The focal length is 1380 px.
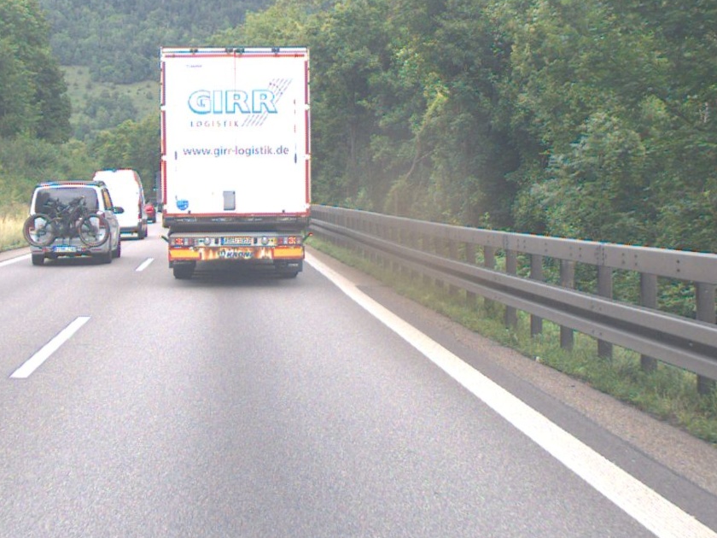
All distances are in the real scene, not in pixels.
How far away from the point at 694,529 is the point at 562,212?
26662 millimetres

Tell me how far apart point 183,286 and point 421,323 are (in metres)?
7.54

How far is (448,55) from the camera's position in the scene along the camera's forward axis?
146 ft

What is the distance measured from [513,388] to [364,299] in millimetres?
9965

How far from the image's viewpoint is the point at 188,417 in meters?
9.58

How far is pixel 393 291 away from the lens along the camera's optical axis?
922 inches

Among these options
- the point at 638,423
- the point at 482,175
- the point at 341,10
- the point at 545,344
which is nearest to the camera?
the point at 638,423

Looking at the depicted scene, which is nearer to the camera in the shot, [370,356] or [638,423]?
[638,423]

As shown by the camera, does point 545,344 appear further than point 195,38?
No

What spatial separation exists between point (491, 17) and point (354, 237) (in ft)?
39.8

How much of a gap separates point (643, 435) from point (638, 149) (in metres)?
23.7

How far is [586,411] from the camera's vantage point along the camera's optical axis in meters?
10.3

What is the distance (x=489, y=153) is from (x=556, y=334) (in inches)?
1129

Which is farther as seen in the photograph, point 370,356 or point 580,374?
point 370,356

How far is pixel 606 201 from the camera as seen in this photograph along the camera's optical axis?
1173 inches

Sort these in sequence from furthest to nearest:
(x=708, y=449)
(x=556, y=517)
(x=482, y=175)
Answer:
1. (x=482, y=175)
2. (x=708, y=449)
3. (x=556, y=517)

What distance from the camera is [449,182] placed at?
4982 cm

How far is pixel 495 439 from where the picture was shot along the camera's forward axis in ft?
29.7

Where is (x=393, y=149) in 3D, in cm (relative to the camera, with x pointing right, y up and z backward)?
(153, 491, -5974)

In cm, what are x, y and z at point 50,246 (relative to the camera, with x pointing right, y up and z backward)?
(-702, 48, -3106)

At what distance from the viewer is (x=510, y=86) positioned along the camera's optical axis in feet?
135

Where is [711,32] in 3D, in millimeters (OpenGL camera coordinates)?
(6221, 3975, -24677)

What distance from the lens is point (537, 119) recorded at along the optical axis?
40797mm
